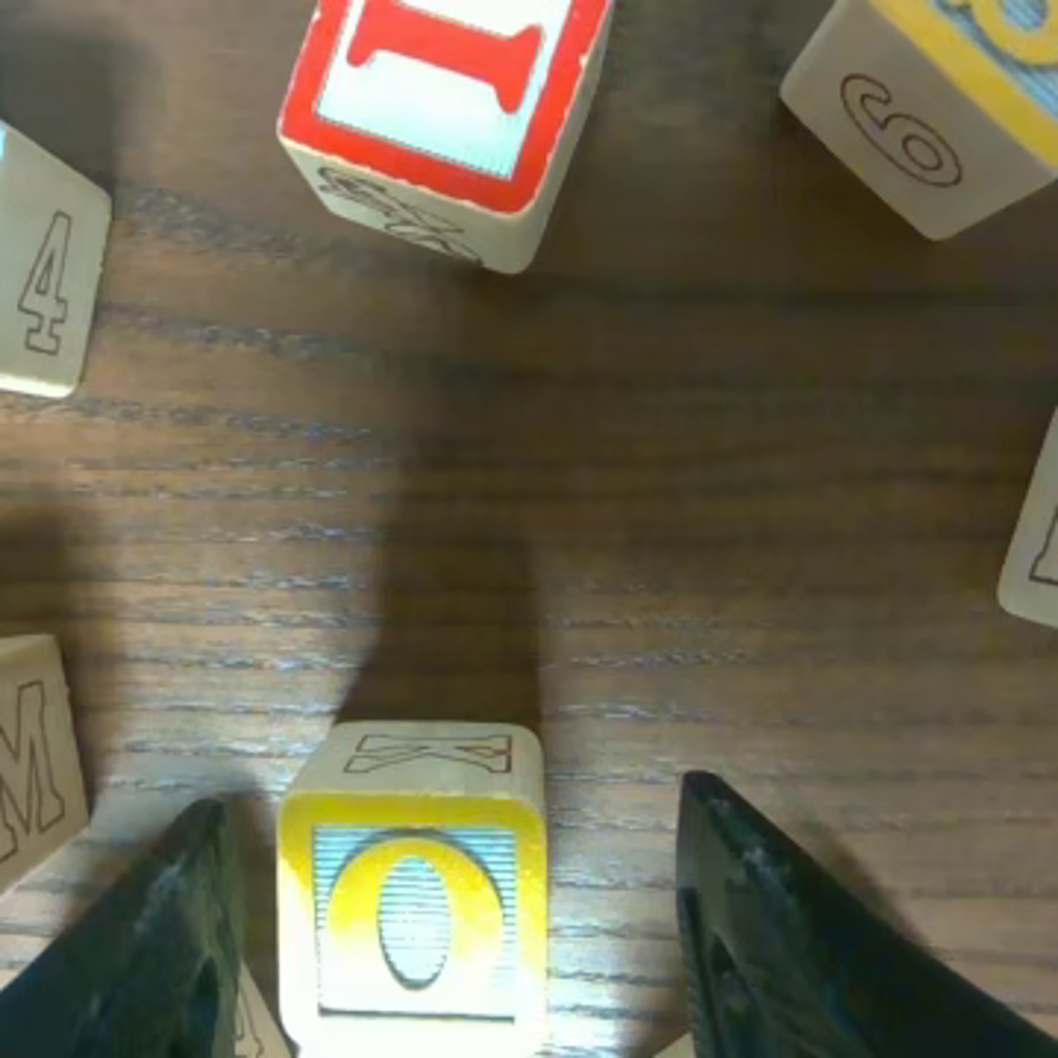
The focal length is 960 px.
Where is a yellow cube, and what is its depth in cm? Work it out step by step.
Location: (412, 833)
Edges: (280, 890), (545, 890)
Span in the image = 545 - 280 = 265 px
Physical span ~ 2.9 cm
Distance from the camera = focal length * physical span / span in the image = 960 * 2.9 / 265 = 10.5 cm
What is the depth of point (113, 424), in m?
0.137
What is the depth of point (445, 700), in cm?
13.5
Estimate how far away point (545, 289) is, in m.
0.131
